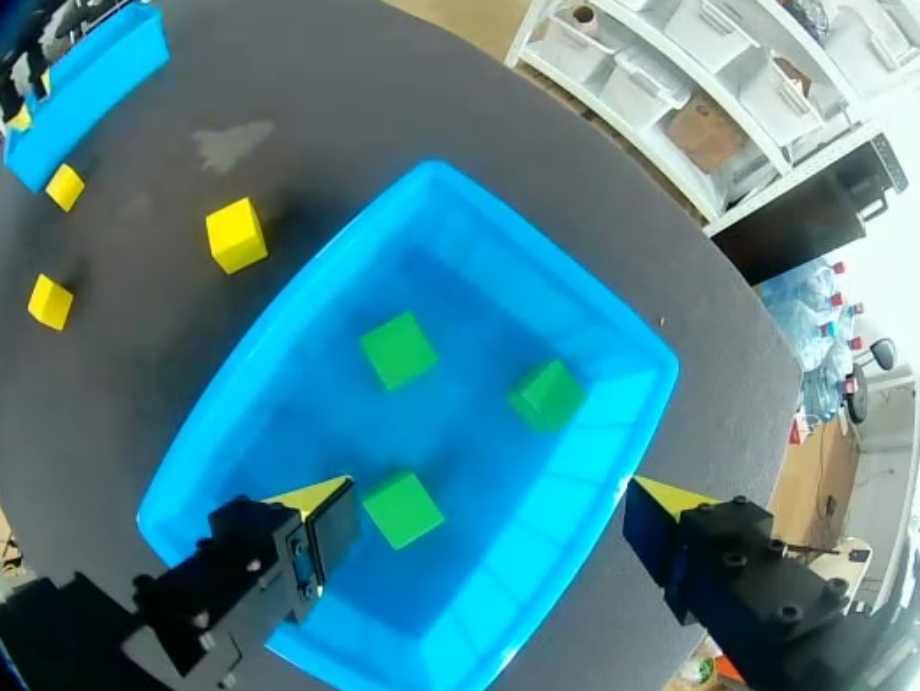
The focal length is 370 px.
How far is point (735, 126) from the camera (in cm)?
101.6
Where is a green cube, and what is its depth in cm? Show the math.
Pixel: (400, 355)
Endpoints: (384, 325), (413, 377)
Size in the image = √((413 − 384)² + (377 − 325)²) = 60 px
Actual size ≈ 2.9 cm
Depth = focal length × actual size / size in the image = 370 × 2.9 / 60 = 17.9 cm
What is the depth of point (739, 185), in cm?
128.2
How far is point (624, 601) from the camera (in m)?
0.219
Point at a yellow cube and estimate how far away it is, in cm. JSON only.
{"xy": [237, 242], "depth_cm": 16.2}
